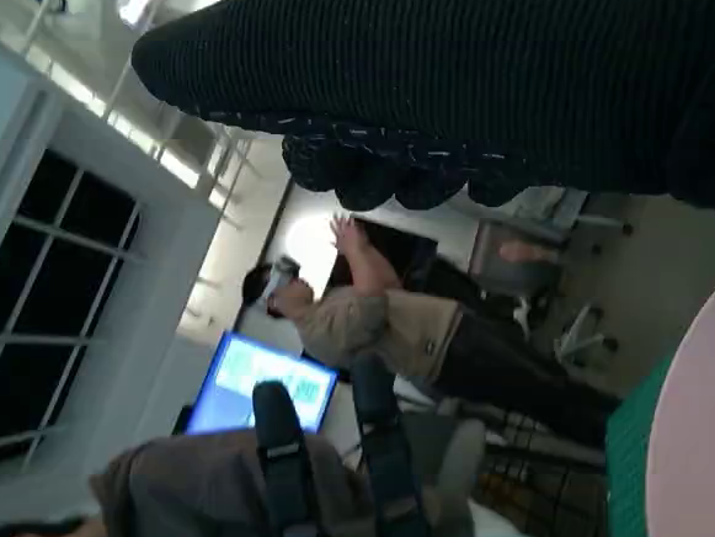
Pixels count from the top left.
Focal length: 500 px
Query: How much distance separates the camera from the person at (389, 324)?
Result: 5 ft.
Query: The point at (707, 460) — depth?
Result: 1 ft.
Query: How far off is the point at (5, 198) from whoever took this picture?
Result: 6 ft.
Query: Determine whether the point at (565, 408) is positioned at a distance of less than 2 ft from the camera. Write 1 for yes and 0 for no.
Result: 0
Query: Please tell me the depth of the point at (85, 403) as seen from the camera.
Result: 11 ft.
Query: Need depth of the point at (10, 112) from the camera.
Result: 6 ft.
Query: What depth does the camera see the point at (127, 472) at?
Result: 3 ft.
